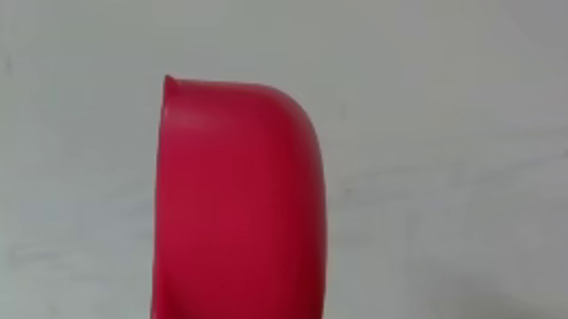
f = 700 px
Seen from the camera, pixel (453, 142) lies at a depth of 43.2cm.
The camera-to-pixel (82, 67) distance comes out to 44.9cm.
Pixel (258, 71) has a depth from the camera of 43.1cm.
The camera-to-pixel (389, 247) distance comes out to 47.0cm.
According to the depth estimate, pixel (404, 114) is 42.9cm from the camera.
